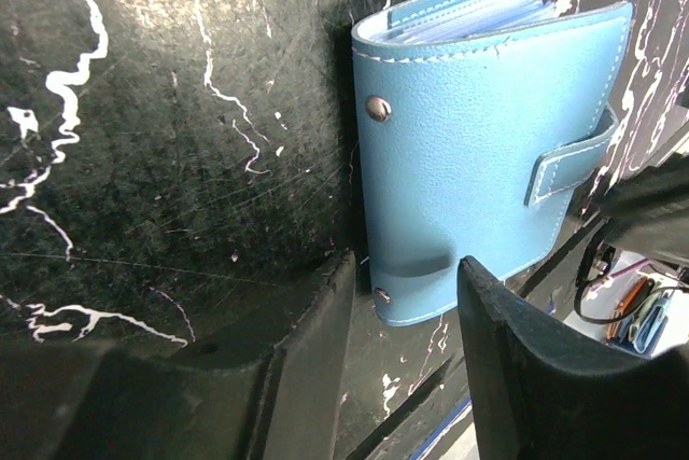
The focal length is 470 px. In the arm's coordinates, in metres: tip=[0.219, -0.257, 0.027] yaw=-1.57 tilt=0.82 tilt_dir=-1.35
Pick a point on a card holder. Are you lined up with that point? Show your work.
Card holder: at (487, 117)
Spot straight below the gripper: (402, 261)
Error right in the picture ≈ 0.017 m
Error up in the picture ≈ 0.050 m
Picture right, in the arm's axes = (cos(yaw), sin(yaw)) = (cos(-1.57), sin(-1.57)) = (0.001, -1.000)
Picture up, in the arm's axes = (-sin(yaw), cos(yaw)) = (1.000, 0.001)
Move = error right × picture right + error up × picture up = 0.017 × (0.001, -1.000) + 0.050 × (1.000, 0.001) = (0.050, -0.017) m
New position = tip + move = (0.219, -0.257) + (0.050, -0.017) = (0.269, -0.274) m
Length of the move = √(0.050² + (-0.017)²) = 0.053 m
Lined up (within 0.02 m)? 0.053 ≥ 0.02, so no
